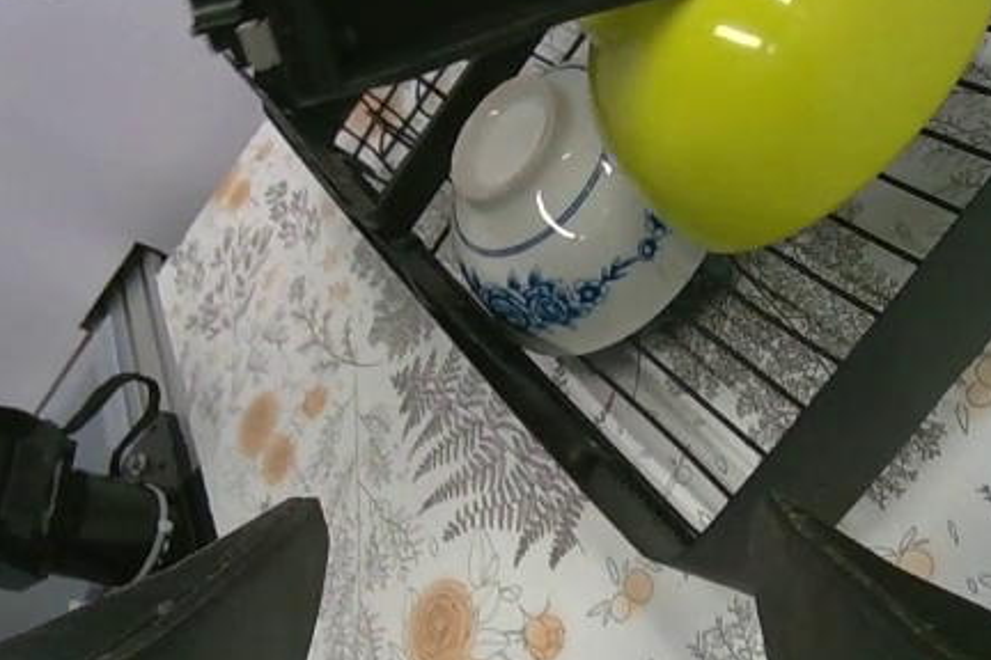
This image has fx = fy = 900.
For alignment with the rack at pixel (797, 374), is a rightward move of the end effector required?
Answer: Yes
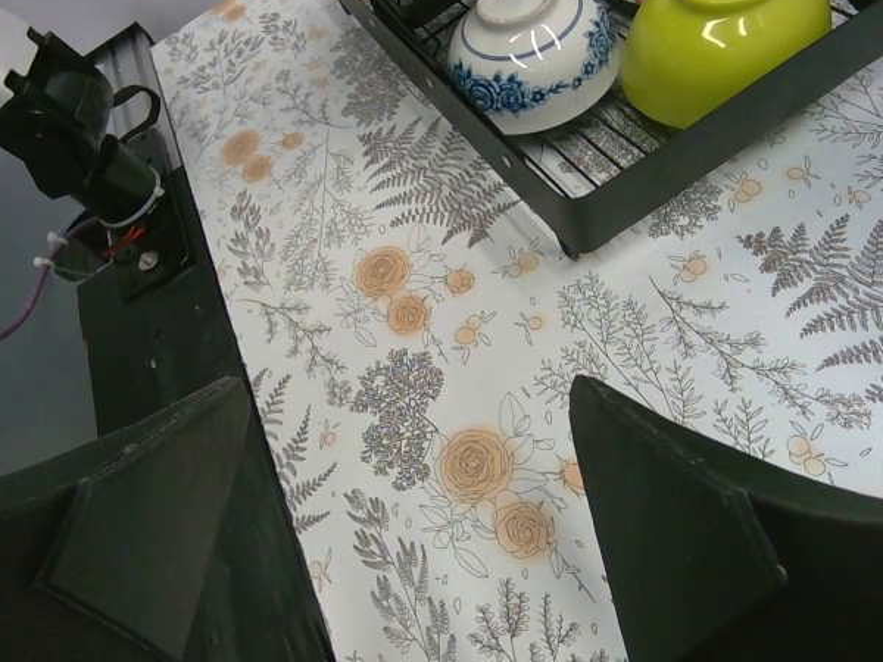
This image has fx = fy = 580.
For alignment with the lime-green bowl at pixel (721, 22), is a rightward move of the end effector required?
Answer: Yes
